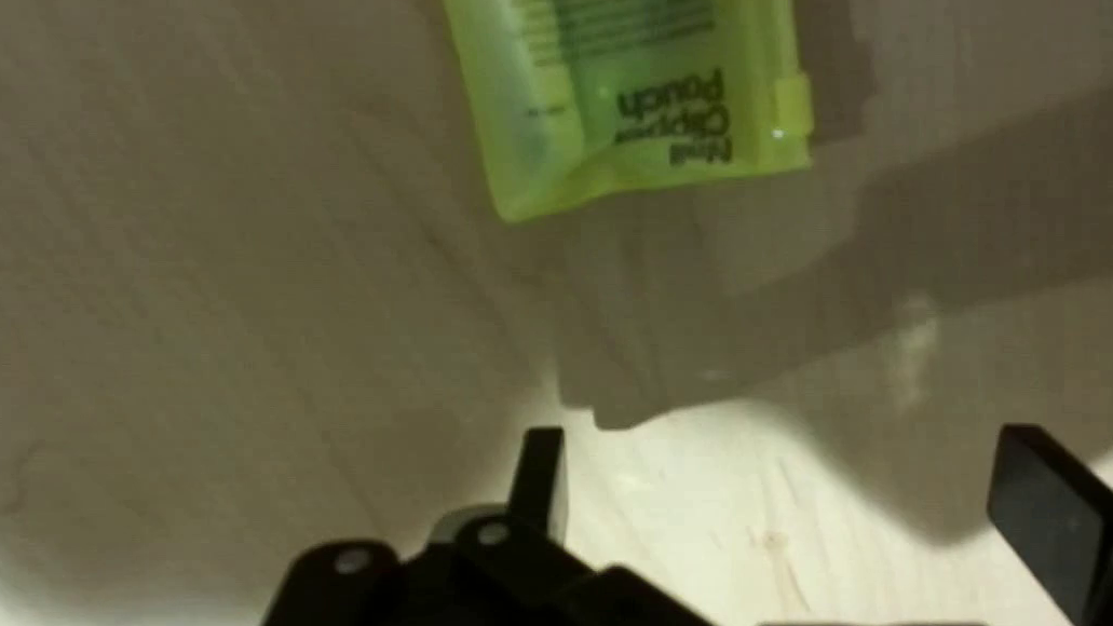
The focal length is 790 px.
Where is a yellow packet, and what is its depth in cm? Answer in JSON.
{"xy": [639, 85], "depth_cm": 14.1}
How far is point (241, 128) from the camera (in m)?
0.154
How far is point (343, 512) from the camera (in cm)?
19.6
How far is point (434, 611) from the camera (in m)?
0.111
